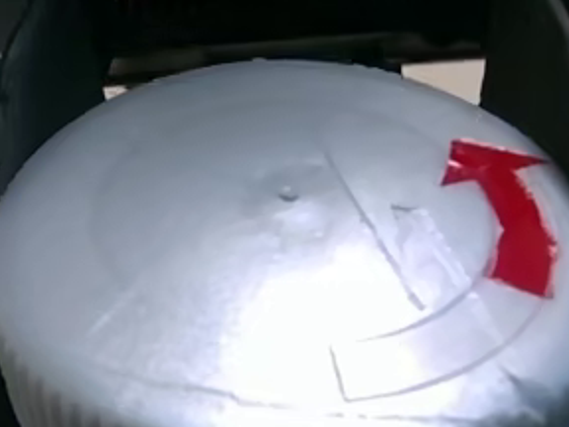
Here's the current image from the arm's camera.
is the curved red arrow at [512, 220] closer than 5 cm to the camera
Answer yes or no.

No.

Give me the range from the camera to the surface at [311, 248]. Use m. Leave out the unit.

0.073

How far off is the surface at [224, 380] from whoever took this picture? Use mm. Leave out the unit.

63

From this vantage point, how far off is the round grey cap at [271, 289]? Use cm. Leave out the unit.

6.9

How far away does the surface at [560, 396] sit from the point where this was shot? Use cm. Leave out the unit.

6.5

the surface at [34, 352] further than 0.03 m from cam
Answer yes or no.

Yes.

